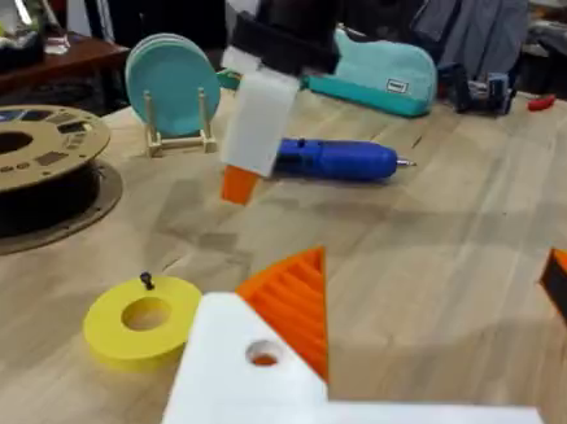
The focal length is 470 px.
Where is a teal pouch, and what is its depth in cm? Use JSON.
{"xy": [384, 78], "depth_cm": 75.3}
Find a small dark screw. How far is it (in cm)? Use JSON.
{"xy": [144, 274], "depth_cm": 37.8}
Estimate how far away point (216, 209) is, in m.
0.513
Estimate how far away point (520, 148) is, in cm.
68.9
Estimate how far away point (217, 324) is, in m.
0.139
